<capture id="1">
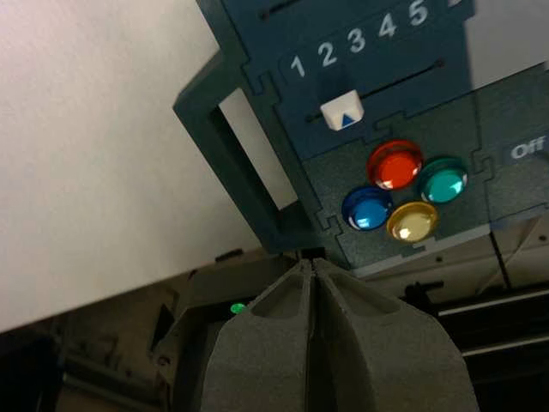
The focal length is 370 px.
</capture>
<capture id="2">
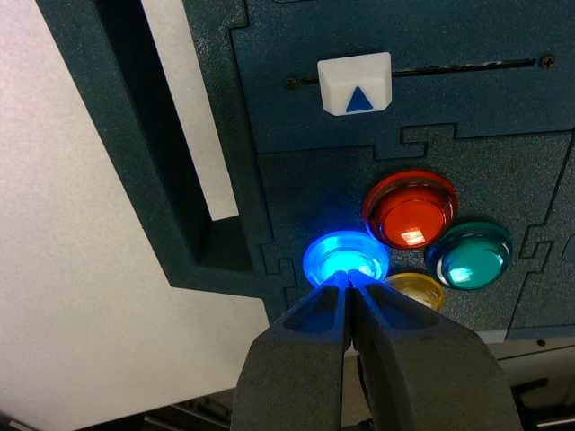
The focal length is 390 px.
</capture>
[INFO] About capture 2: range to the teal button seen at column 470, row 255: 13.6 cm.
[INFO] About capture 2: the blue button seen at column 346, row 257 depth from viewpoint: 14.1 cm.
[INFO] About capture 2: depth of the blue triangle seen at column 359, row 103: 9.8 cm.
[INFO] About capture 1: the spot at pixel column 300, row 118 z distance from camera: 19.8 cm.
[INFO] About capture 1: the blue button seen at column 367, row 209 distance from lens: 22.7 cm.
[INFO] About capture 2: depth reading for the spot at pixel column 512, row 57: 10.1 cm.
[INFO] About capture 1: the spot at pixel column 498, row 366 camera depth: 36.1 cm.
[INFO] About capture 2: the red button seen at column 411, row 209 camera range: 12.5 cm.
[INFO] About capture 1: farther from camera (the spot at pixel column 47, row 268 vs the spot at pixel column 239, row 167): The spot at pixel column 47, row 268.
